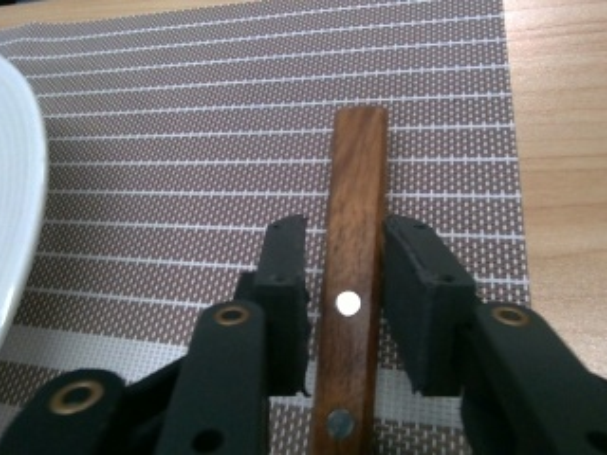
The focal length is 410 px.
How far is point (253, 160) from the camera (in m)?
0.14
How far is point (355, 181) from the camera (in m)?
0.10
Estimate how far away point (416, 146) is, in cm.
13.1
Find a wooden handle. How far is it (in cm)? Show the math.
Pixel: (348, 332)
Endpoints: (323, 279), (378, 283)
Size in pixels = √((378 − 323)² + (283 − 279)²) = 55 px
Physical size ≈ 1.2 cm
Distance = focal length × physical size ÷ size in pixels = 410 × 1.2 ÷ 55 = 8.9 cm
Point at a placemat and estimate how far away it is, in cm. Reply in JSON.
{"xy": [192, 97], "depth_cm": 16.4}
